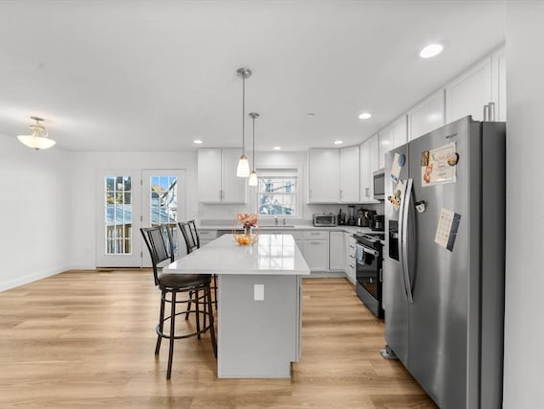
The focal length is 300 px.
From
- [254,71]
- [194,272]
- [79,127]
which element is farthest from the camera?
[79,127]

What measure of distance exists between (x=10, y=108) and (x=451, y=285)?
4372 millimetres

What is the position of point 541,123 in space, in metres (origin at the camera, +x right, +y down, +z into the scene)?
(1.20, -0.36, 1.31)

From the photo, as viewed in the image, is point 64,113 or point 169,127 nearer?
point 64,113

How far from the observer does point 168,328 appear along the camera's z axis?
9.91ft

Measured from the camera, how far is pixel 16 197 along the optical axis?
4.54 metres

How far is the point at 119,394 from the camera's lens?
203 cm

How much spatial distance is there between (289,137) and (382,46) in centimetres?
257

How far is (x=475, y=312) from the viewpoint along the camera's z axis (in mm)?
1515

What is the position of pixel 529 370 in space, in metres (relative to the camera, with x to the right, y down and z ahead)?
(1.18, 0.76, 1.35)

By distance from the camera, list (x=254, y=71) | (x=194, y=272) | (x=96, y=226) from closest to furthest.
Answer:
(x=194, y=272) < (x=254, y=71) < (x=96, y=226)

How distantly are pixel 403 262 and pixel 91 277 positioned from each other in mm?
5099

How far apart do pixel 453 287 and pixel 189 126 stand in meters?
3.54

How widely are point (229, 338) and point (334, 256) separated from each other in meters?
3.14

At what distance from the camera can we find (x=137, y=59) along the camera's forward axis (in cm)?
224

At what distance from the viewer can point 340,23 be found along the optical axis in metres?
1.79

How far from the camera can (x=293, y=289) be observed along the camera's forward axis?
215 cm

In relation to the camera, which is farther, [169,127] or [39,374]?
[169,127]

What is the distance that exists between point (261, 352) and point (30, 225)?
462cm

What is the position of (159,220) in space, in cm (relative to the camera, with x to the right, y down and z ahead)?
(-217, 31, 578)

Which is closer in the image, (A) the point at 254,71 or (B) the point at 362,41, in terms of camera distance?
(B) the point at 362,41

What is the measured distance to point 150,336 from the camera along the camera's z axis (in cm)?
285

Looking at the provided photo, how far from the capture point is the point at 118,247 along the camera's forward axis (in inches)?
227
